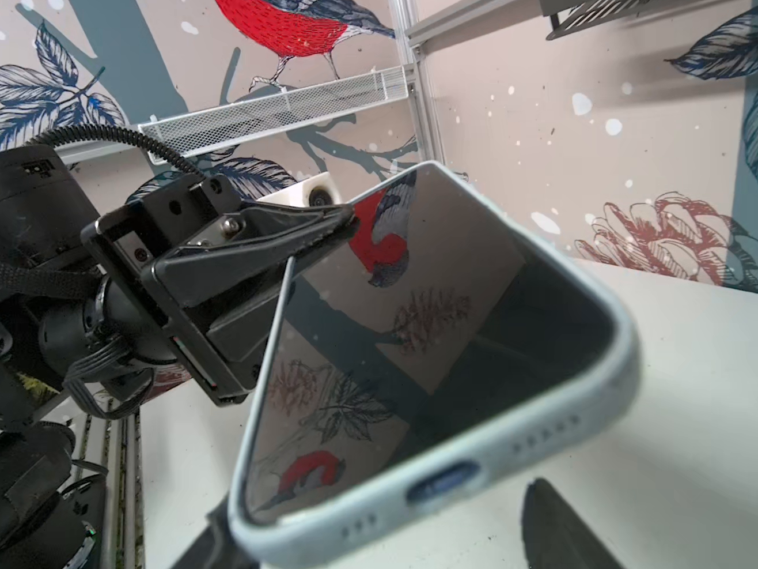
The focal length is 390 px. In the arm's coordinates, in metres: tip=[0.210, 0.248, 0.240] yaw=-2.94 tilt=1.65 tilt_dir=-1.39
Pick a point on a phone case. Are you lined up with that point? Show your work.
Phone case: at (576, 409)
Where the gripper would land if lowered straight down: (391, 497)
Offset right in the picture ≈ 0.034 m
Offset up in the picture ≈ -0.026 m, after correcting for the viewing angle (in raw pixels, the point is above the landing spot)
Picture right, in the arm's axes = (cos(yaw), sin(yaw)) = (cos(-2.94), sin(-2.94)) = (-0.980, -0.200)
Picture up, in the arm's axes = (-sin(yaw), cos(yaw)) = (0.200, -0.980)
Move = offset right · picture right + offset up · picture up = 0.034 · (-0.980, -0.200) + (-0.026) · (0.200, -0.980) = (-0.039, 0.019) m
New position = tip + move = (0.210, 0.248) + (-0.039, 0.019) = (0.171, 0.267) m
Length of the move = √((-0.039)² + 0.019²) = 0.043 m
Lined up (within 0.02 m)? 0.043 ≥ 0.02, so no
